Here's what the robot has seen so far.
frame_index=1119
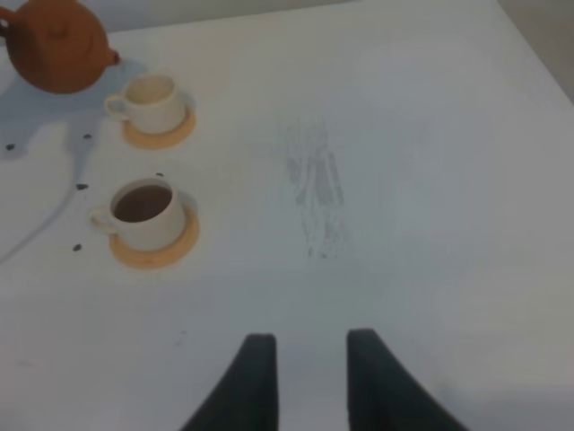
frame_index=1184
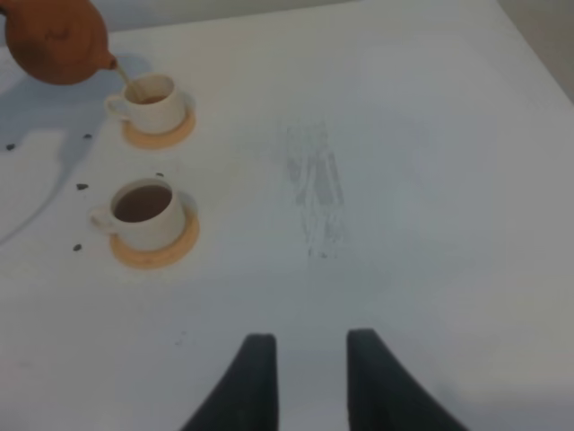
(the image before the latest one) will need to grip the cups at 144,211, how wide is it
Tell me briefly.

It measures about 2.1 in.

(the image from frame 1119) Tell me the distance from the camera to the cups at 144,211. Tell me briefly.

I'd estimate 16.7 in.

